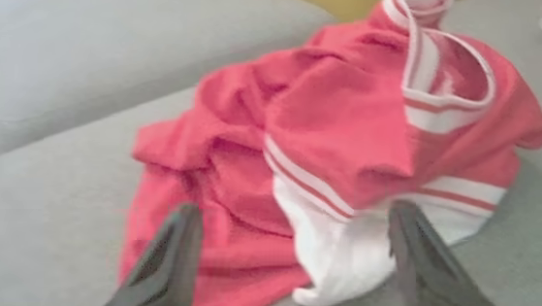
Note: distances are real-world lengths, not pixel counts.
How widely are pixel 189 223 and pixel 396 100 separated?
0.18 metres

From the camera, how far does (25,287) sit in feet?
0.87

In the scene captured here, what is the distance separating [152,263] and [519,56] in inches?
17.09

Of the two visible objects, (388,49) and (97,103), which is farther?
(97,103)

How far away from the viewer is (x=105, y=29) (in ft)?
2.42

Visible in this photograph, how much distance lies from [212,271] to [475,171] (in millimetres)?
146

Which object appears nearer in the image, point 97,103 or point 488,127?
point 488,127

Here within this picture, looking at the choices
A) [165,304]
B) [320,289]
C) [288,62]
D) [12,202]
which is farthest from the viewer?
[12,202]

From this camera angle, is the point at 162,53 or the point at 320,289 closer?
the point at 320,289

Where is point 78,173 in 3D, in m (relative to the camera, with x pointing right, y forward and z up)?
(-0.145, 0.361, -0.016)

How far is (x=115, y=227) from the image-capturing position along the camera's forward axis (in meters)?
0.30

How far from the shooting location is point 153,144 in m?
0.29

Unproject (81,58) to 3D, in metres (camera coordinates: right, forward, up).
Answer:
(-0.261, 0.673, 0.130)

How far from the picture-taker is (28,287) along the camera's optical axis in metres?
0.26

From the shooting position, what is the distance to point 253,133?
0.883 feet

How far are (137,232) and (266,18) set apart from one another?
0.57m

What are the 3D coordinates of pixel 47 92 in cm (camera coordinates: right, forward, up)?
(-28.4, 61.9, 7.6)

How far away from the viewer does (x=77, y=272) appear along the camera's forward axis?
26.8cm

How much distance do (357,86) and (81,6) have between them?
767mm

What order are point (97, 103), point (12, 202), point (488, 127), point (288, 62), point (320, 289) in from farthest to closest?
point (97, 103) → point (12, 202) → point (288, 62) → point (488, 127) → point (320, 289)

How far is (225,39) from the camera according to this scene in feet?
2.30

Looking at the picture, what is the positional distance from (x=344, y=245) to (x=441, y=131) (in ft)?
0.23

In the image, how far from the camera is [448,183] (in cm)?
24.3
